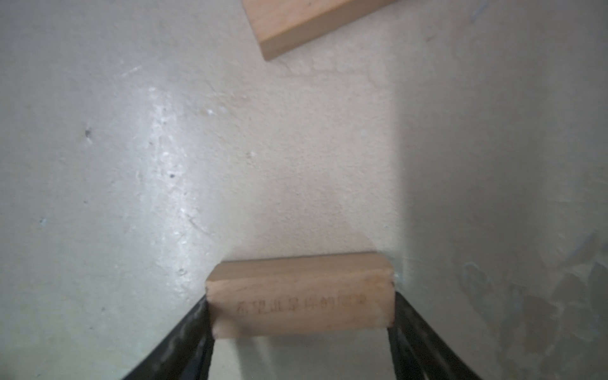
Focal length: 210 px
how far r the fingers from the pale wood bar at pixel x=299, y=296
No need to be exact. 14 millimetres in a straight line.
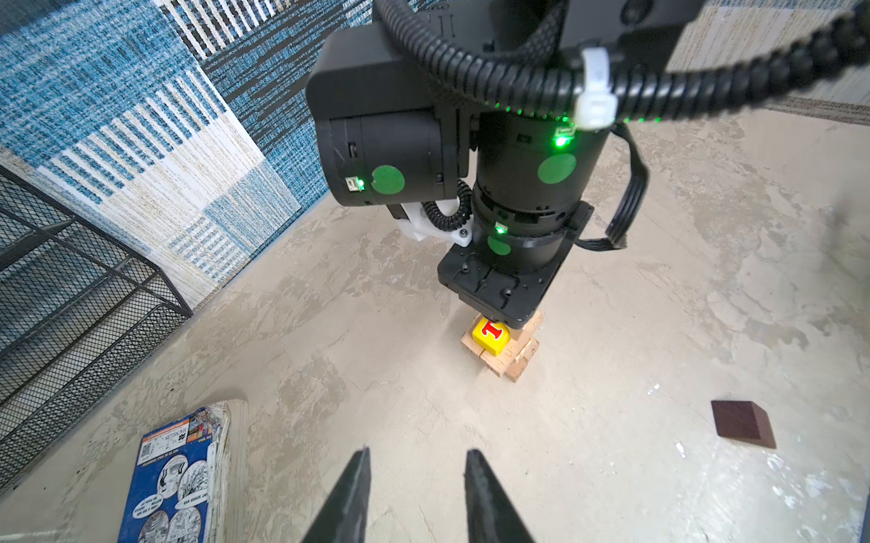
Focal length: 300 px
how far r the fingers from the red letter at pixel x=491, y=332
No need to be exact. 215 millimetres in a straight line.
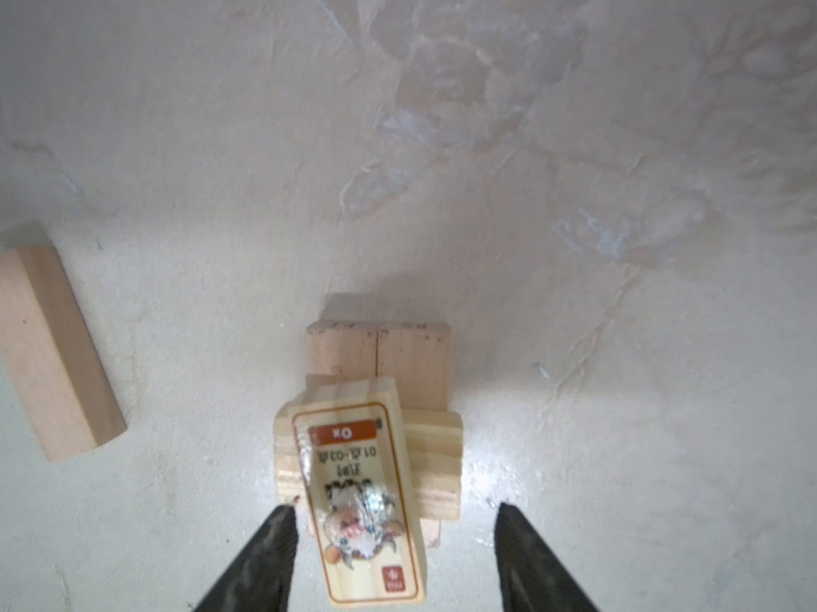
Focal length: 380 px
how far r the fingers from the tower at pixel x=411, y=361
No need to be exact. 49 millimetres in a straight line.
